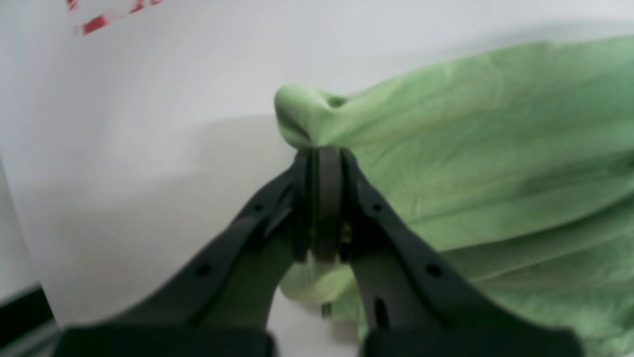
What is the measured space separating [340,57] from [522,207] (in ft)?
0.428

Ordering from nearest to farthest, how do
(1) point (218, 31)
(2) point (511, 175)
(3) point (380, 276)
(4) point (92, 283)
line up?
(3) point (380, 276) < (2) point (511, 175) < (1) point (218, 31) < (4) point (92, 283)

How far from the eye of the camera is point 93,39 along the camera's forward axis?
20.7cm

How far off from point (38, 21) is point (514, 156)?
1.189 feet

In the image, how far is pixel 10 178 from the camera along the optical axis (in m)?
0.256

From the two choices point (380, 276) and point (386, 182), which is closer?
point (380, 276)

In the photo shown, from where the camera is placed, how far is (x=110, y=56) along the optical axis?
20.6 cm

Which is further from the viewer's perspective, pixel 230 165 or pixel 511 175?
pixel 230 165

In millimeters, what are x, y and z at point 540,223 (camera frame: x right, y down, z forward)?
(108, 21, 132)

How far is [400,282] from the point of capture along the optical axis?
0.214 feet

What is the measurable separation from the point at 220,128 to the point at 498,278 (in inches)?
7.73

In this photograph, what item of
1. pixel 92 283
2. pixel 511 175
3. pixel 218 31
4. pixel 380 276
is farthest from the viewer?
pixel 92 283

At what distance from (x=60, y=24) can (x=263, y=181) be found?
214mm

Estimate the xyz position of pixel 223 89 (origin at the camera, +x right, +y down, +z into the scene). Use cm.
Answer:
(-6.9, -6.4, 18.7)

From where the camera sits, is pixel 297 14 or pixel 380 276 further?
pixel 297 14

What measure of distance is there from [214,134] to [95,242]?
16.0 centimetres

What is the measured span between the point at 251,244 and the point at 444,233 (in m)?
0.108

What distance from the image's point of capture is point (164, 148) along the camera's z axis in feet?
0.676

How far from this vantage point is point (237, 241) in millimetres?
70

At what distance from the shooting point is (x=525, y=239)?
13.5 centimetres

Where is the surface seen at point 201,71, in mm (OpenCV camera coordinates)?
(-85, -77, 189)

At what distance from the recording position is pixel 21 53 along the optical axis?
0.227 meters

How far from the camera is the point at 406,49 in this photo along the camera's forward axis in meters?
0.157
